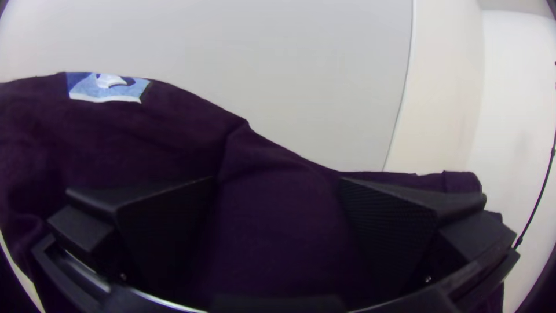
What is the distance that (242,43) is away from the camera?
32.5cm

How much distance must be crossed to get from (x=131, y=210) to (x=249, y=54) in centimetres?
33.5

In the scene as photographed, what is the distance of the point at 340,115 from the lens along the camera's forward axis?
432mm

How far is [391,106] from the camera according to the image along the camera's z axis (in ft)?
1.569

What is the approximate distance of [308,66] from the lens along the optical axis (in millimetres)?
376

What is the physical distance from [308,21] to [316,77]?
4.66 inches

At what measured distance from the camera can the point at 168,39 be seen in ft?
0.925

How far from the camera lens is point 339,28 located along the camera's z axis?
367 mm

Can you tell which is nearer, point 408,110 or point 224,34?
point 224,34

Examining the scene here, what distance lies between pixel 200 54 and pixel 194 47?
0.056 feet

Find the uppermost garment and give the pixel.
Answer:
[278,232]

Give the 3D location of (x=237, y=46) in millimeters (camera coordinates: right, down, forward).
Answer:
(-73, -153, 325)

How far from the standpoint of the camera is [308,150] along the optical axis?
1.420 feet

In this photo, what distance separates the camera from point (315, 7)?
340mm

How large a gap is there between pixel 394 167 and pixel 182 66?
1.862ft

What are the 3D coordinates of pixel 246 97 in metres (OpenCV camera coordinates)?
(-0.059, -0.066, 0.358)

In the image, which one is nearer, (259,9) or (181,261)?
(181,261)
